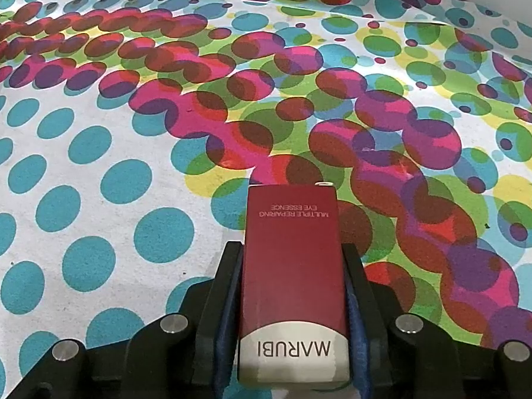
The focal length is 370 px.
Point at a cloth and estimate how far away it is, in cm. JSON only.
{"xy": [54, 234], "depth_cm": 13.0}
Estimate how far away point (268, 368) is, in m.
0.082
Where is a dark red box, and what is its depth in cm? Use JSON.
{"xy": [291, 263], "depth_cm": 10.0}
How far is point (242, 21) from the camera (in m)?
0.230
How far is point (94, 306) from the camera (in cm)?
11.3
